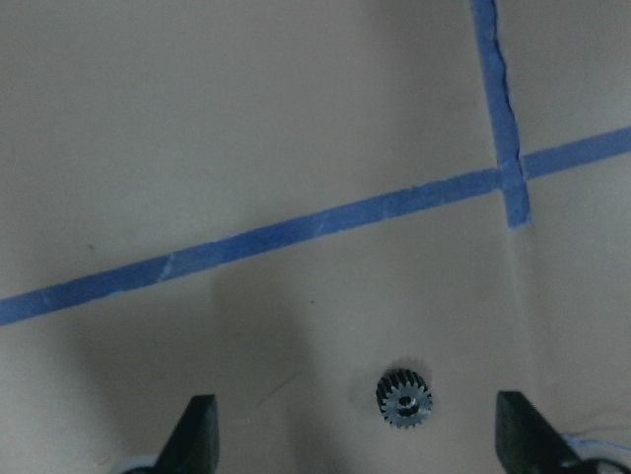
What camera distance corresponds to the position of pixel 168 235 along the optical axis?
0.574 feet

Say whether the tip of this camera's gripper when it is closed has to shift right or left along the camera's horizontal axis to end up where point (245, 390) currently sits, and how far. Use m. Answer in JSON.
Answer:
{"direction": "left", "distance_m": 0.043}

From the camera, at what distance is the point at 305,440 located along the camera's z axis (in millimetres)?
197

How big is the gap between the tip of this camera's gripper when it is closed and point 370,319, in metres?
0.038

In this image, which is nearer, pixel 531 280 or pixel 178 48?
pixel 178 48

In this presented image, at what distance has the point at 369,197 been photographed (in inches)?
6.98

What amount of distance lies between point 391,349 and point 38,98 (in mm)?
164

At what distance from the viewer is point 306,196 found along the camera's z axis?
0.576 feet

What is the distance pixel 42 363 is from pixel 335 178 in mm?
138

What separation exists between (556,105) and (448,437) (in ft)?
0.478

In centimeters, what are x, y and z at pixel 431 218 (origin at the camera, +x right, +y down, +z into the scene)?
(4.5, -0.8, 18.1)

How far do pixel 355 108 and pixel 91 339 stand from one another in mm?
137

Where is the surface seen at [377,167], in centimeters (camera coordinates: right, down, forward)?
(2.3, -2.7, 17.5)

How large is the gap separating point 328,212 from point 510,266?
7.8cm

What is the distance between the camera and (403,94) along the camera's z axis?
170 millimetres

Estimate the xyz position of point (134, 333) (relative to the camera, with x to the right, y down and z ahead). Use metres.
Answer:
(-0.073, 0.038, 0.182)

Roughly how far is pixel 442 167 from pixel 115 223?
0.414 feet

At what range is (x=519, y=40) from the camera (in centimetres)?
16.9

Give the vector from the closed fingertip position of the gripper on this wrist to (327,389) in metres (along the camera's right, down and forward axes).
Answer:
(-0.008, 0.006, 0.033)

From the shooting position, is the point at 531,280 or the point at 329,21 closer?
the point at 329,21

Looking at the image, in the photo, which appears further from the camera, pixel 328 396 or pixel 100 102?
pixel 328 396

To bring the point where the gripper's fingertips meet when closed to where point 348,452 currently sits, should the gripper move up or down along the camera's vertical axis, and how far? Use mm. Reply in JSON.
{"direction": "down", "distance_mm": 36}

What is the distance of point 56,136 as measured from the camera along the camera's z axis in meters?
0.165

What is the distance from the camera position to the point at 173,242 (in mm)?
176

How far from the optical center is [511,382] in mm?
199
